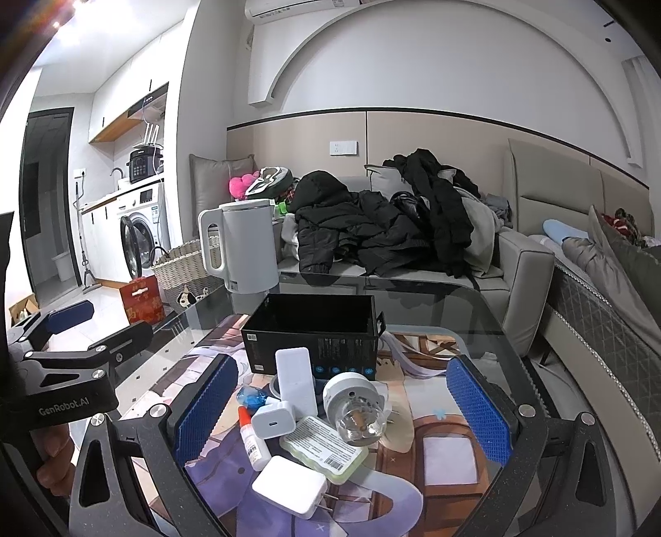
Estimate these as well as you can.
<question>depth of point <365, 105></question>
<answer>1289 mm</answer>
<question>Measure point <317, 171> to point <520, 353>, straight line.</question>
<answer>1303 mm</answer>
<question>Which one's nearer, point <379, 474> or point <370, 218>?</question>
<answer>point <379, 474></answer>
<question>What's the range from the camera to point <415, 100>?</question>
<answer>1208 mm</answer>
